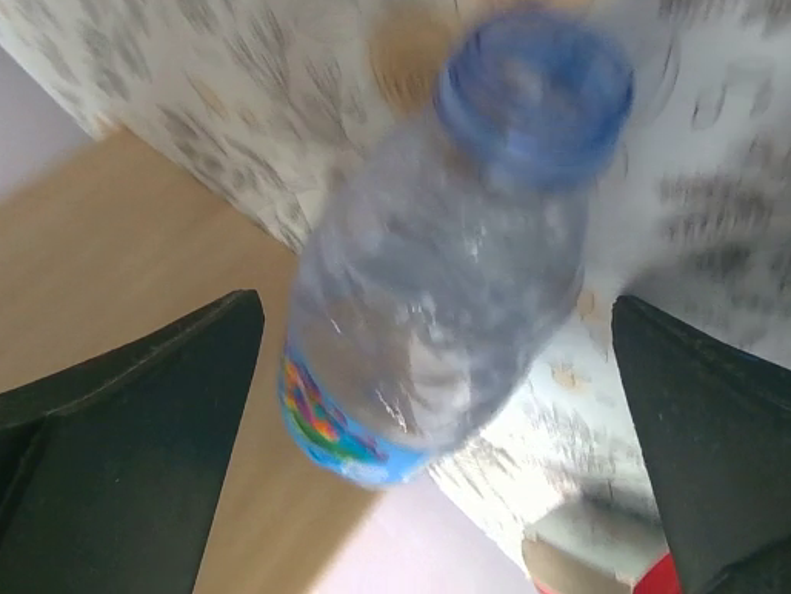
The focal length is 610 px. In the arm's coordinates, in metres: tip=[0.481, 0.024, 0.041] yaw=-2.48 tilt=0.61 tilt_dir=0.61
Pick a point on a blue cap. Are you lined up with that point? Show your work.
Blue cap: pixel (534, 94)
Spot straight below the gripper: (436, 304)
Gap right in the image ≈ 0.013 m
Gap up in the image ≈ 0.062 m
Image right, in the arm's axes = (cos(yaw), sin(yaw)) = (cos(-2.48), sin(-2.48)) = (-0.789, -0.614)
Image up, in the arm's axes = (-sin(yaw), cos(yaw)) = (0.614, -0.789)
Move = gap right × image right + gap up × image up = 0.013 × (-0.789, -0.614) + 0.062 × (0.614, -0.789) = (0.028, -0.057) m
Target = tip + move = (0.481, 0.024) + (0.028, -0.057) = (0.509, -0.033) m
Distance to move = √(0.028² + (-0.057)²) = 0.064 m
Lined up (within 0.02 m)? 0.064 ≥ 0.02, so no
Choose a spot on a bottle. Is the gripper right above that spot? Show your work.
Bottle: pixel (383, 387)
Spot straight below the gripper: (436, 304)
Gap right in the image ≈ -0.002 m
Gap up in the image ≈ -0.014 m
Image right, in the arm's axes = (cos(yaw), sin(yaw)) = (cos(-2.48), sin(-2.48)) = (-0.789, -0.614)
Image up, in the arm's axes = (-sin(yaw), cos(yaw)) = (0.614, -0.789)
Move = gap right × image right + gap up × image up = -0.002 × (-0.789, -0.614) + (-0.014) × (0.614, -0.789) = (-0.007, 0.012) m
Target = tip + move = (0.481, 0.024) + (-0.007, 0.012) = (0.474, 0.036) m
Distance to move = √((-0.007)² + 0.012²) = 0.014 m
Lined up (within 0.02 m)? 0.014 < 0.02, so yes
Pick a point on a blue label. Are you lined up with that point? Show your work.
Blue label: pixel (333, 440)
Spot straight below the gripper: (436, 304)
Gap right in the image ≈ -0.012 m
Gap up in the image ≈ -0.035 m
Image right, in the arm's axes = (cos(yaw), sin(yaw)) = (cos(-2.48), sin(-2.48)) = (-0.789, -0.614)
Image up, in the arm's axes = (-sin(yaw), cos(yaw)) = (0.614, -0.789)
Move = gap right × image right + gap up × image up = -0.012 × (-0.789, -0.614) + (-0.035) × (0.614, -0.789) = (-0.012, 0.035) m
Target = tip + move = (0.481, 0.024) + (-0.012, 0.035) = (0.469, 0.059) m
Distance to move = √((-0.012)² + 0.035²) = 0.037 m
Lined up (within 0.02 m)? 0.037 ≥ 0.02, so no
